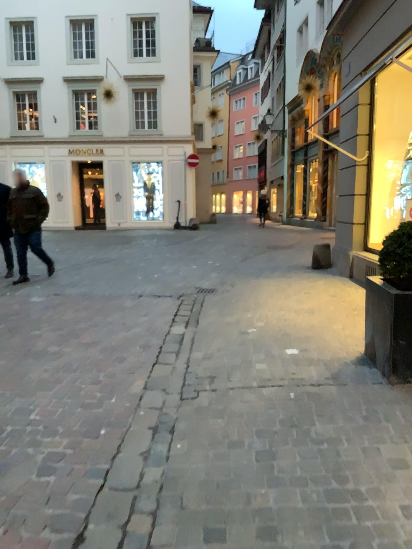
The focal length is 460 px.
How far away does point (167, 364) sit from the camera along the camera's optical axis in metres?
3.42

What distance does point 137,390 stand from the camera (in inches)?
117

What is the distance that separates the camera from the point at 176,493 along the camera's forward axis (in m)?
1.96

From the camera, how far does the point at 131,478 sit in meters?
2.07

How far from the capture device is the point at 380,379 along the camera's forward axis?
2.95m

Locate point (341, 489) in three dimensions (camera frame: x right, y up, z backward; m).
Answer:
(0.57, -0.93, -1.94)

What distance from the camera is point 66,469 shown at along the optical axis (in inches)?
83.0

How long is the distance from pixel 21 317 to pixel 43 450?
2.66 metres

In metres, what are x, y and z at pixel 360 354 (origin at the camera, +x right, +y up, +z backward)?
(1.16, -0.64, -3.44)

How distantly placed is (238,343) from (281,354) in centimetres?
43

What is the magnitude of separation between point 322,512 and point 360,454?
0.47 meters

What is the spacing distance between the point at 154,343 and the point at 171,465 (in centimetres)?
178

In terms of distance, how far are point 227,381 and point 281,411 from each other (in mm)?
542

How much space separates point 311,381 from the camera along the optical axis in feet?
9.83

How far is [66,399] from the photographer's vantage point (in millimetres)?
2830

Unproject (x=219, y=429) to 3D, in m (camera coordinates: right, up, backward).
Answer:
(0.07, -0.87, -2.47)

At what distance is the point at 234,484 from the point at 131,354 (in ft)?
5.92

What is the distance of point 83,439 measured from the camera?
237cm
